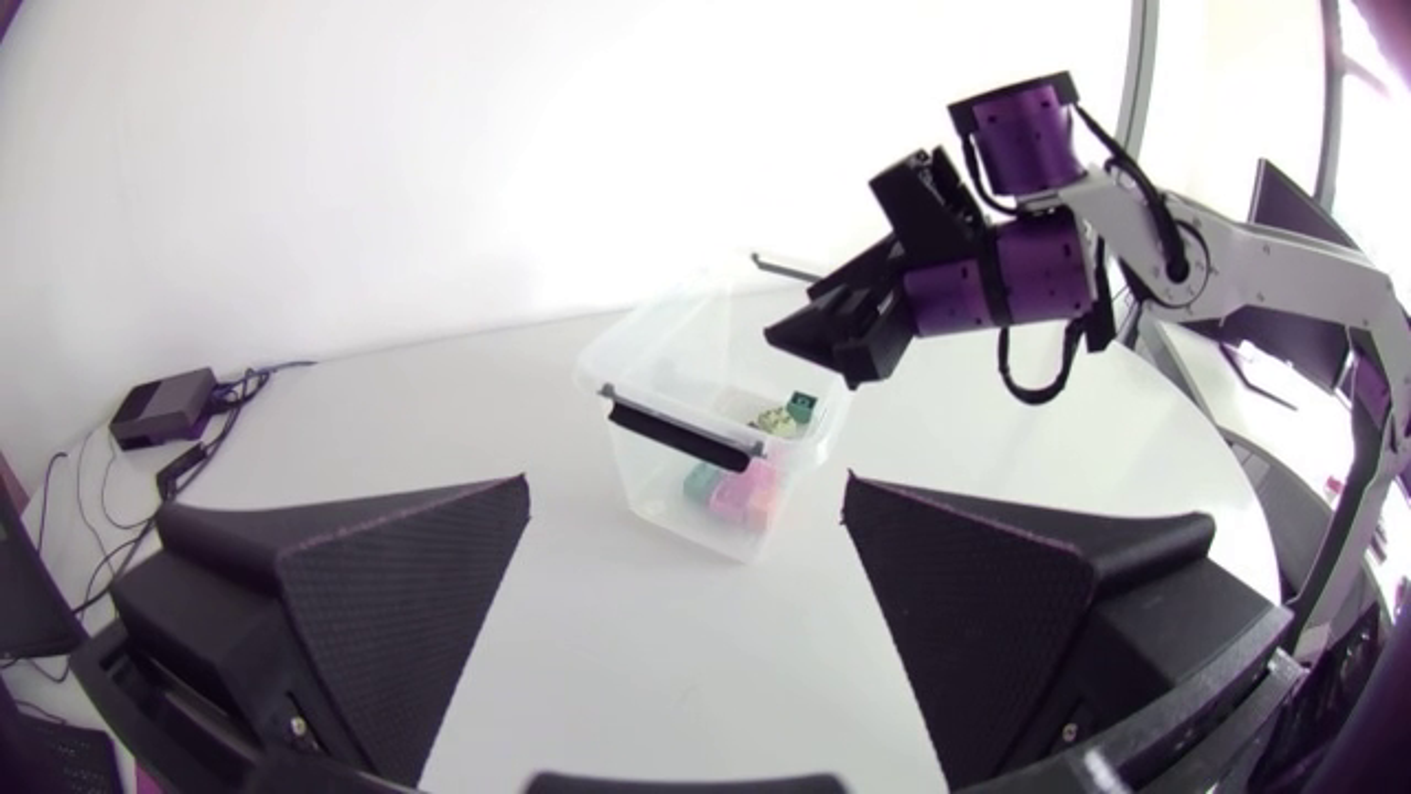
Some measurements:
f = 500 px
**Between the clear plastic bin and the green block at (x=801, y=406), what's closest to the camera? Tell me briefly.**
The clear plastic bin sits closer.

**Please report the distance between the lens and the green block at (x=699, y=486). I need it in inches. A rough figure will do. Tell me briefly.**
It's about 18 inches away.

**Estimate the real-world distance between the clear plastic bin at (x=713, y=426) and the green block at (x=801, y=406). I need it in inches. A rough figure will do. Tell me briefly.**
Just about 11 inches.

